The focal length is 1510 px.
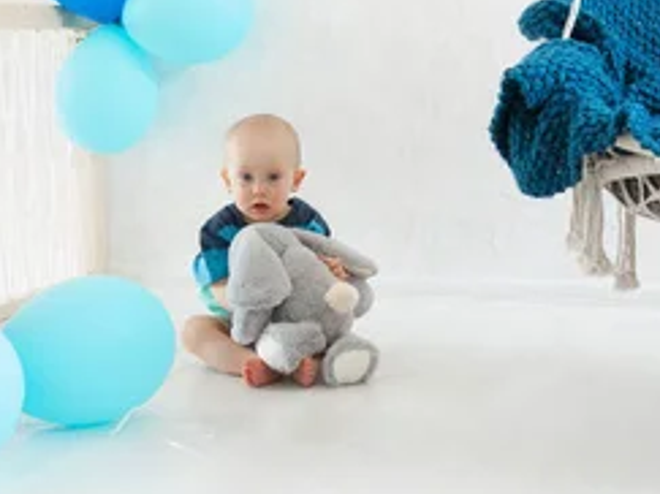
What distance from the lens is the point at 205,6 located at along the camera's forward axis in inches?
113

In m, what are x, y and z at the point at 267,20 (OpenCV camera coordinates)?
(-0.13, -0.47, 3.14)

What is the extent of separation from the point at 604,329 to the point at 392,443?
81cm

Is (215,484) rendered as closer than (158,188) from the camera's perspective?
Yes

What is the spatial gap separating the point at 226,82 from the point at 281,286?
952mm

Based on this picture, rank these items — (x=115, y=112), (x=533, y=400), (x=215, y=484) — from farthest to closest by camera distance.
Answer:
(x=115, y=112), (x=533, y=400), (x=215, y=484)

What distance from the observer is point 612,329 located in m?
2.73

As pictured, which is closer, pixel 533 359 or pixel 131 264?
pixel 533 359

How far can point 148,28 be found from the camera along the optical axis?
115 inches

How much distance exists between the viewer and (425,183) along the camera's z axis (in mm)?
3072

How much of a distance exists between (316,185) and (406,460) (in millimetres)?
1256

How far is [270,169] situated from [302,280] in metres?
0.21

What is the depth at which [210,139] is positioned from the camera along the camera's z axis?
3.23 m

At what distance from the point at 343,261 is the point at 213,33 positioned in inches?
27.9

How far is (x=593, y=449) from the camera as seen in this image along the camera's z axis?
1983mm

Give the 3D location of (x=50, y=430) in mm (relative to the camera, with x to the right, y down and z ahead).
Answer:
(-389, 256, 2146)

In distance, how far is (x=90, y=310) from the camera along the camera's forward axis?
2.06 meters

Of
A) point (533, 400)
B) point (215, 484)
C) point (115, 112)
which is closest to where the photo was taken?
point (215, 484)

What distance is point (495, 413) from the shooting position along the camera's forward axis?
2.17 meters

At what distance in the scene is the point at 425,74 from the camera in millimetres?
3046

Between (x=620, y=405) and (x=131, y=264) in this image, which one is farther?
(x=131, y=264)

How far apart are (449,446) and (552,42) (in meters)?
0.58

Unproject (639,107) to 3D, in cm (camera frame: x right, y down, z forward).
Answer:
(40, -18, 195)
